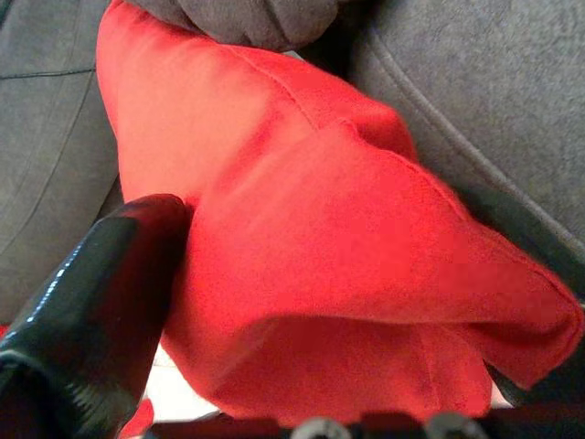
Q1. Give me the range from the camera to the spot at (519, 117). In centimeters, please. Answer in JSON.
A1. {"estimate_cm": 12.0}

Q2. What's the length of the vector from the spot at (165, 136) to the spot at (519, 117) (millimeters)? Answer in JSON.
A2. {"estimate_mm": 117}

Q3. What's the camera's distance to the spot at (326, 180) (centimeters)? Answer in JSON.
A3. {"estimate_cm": 6.1}

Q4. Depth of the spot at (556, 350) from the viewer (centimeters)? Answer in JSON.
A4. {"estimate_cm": 6.5}

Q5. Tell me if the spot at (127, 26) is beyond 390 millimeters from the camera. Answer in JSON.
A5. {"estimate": false}

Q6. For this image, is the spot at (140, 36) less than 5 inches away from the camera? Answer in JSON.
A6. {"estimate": false}

